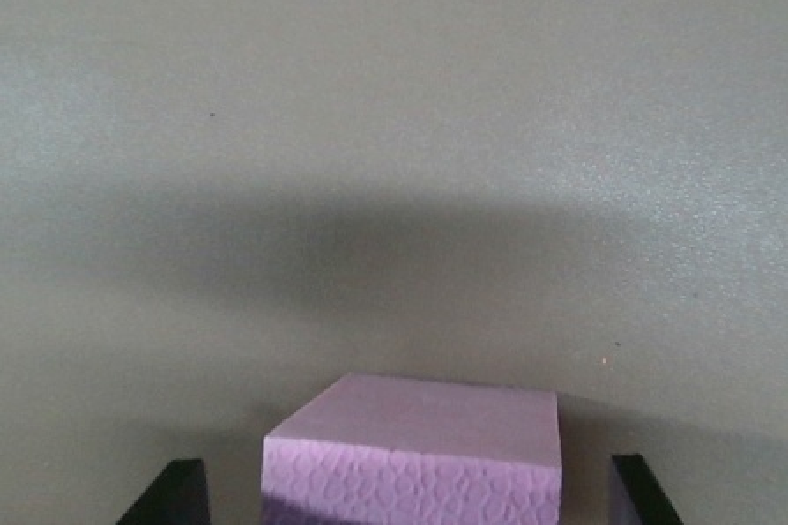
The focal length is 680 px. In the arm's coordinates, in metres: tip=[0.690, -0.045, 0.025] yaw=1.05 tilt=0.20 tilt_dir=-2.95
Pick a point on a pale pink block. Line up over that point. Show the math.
Pale pink block: pixel (415, 506)
Spot straight below the gripper: (410, 465)
Gap right in the image ≈ 0.007 m
Gap up in the image ≈ 0.002 m
Image right, in the arm's axes = (cos(yaw), sin(yaw)) = (cos(1.05), sin(1.05)) = (0.498, 0.867)
Image up, in the arm's axes = (-sin(yaw), cos(yaw)) = (-0.867, 0.498)
Move = gap right * image right + gap up * image up = 0.007 * (0.498, 0.867) + 0.002 * (-0.867, 0.498) = (0.002, 0.007) m
Target = tip + move = (0.690, -0.045) + (0.002, 0.007) = (0.692, -0.038) m
Length of the move = sqrt(0.002^2 + 0.007^2) = 0.007 m
Lined up already (within 0.02 m)? 0.007 < 0.02, so yes
